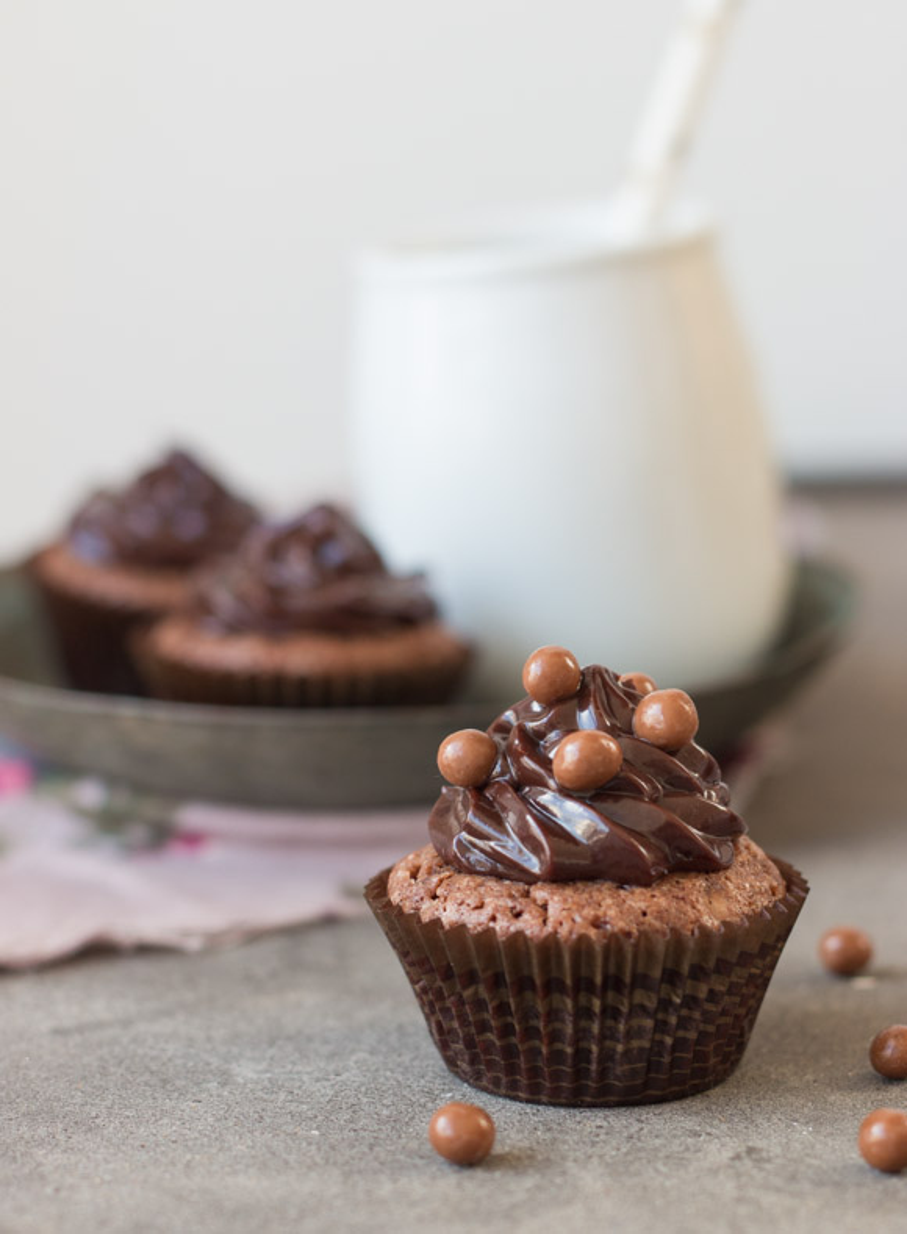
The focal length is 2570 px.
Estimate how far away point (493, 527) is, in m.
0.571
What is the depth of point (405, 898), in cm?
41.5
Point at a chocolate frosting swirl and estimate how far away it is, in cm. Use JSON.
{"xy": [598, 821], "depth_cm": 40.1}
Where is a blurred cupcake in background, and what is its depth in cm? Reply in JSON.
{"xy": [305, 626], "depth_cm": 55.7}
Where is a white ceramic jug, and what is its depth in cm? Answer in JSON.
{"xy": [570, 446], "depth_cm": 56.4}
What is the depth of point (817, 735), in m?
0.632
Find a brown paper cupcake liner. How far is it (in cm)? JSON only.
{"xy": [590, 1003], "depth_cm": 40.2}
